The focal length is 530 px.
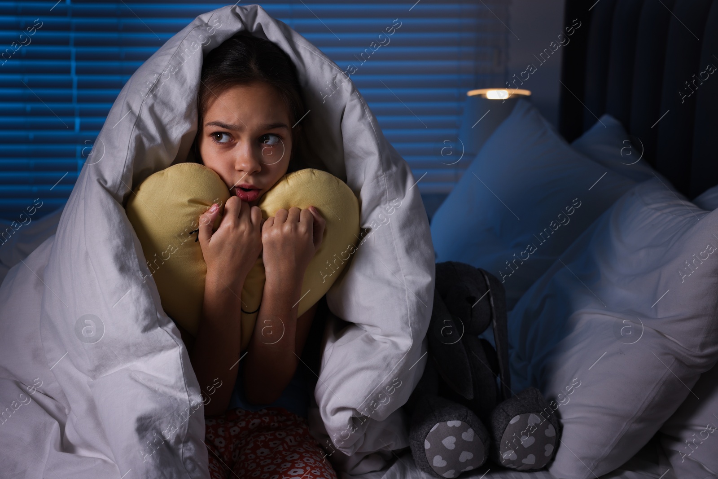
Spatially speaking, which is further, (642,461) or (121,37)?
(121,37)

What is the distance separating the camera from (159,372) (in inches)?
27.3

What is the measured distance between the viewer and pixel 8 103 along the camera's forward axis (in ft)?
6.75

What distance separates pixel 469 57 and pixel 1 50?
186cm

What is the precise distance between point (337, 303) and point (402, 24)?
1653 mm

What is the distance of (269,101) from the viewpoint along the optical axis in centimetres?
85

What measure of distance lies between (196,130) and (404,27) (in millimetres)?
1568

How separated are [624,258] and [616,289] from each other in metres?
0.07

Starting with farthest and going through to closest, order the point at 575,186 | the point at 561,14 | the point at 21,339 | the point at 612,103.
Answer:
the point at 561,14
the point at 612,103
the point at 575,186
the point at 21,339

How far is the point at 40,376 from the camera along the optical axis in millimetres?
819

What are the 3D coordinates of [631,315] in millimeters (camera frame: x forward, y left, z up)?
(900, -466, -130)

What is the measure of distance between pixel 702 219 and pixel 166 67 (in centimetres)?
88

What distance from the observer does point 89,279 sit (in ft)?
2.38

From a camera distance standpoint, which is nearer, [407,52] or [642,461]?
[642,461]

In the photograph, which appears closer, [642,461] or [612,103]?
[642,461]

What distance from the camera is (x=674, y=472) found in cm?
86

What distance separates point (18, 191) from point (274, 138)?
171cm

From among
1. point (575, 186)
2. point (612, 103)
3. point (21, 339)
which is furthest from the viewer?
point (612, 103)

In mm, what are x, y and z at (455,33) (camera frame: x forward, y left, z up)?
(2232, -409, 875)

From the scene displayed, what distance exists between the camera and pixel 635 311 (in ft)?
2.99

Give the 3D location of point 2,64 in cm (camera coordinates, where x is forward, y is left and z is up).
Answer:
(203, 138, 68)

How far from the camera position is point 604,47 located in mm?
1769

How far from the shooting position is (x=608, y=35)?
1745 millimetres
